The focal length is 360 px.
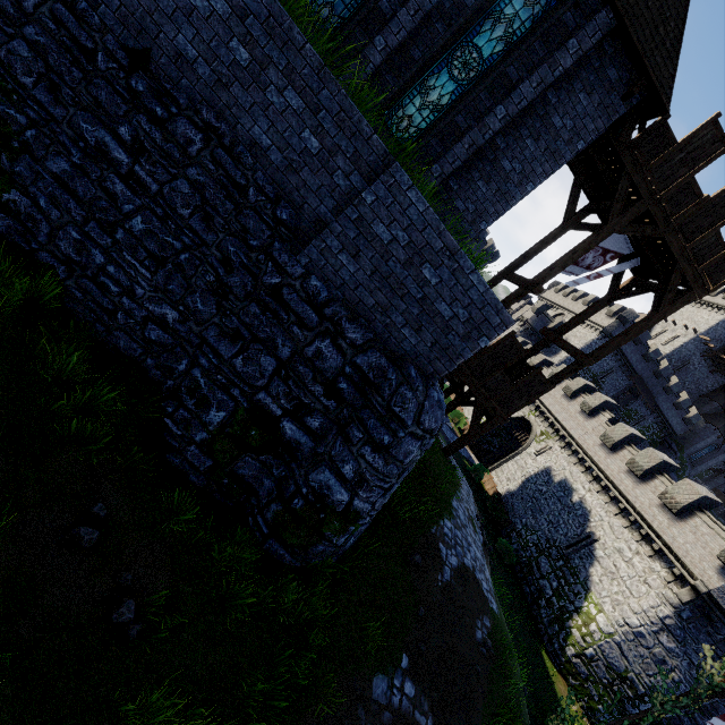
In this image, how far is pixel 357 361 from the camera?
6613 millimetres

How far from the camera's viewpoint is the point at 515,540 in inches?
1023

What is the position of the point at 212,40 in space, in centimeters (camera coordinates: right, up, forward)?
(-218, 467, 526)

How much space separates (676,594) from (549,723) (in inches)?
386

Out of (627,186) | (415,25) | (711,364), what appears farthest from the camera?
(711,364)

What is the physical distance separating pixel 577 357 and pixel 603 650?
1633 cm

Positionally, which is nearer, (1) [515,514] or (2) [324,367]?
(2) [324,367]

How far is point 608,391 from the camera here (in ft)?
159

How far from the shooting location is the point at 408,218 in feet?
19.6

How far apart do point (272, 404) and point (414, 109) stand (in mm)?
8316

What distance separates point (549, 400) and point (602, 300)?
787 inches

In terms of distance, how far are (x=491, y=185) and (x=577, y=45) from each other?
324 cm

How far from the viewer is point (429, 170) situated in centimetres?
944

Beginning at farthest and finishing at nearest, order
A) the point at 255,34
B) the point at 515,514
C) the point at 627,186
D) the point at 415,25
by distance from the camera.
the point at 515,514 > the point at 627,186 > the point at 415,25 > the point at 255,34

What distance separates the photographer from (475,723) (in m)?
7.87

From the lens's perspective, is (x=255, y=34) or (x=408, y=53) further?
(x=408, y=53)

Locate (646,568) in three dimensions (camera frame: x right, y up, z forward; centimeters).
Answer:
(1535, -1112, 1961)

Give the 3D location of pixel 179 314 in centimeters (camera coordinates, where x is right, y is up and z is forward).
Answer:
(-319, 84, 632)

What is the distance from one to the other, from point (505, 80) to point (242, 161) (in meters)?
7.21

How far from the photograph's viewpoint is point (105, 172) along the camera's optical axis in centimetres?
571

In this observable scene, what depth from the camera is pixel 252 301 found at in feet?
20.8

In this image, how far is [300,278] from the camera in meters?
6.37

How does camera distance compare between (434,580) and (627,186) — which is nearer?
(434,580)
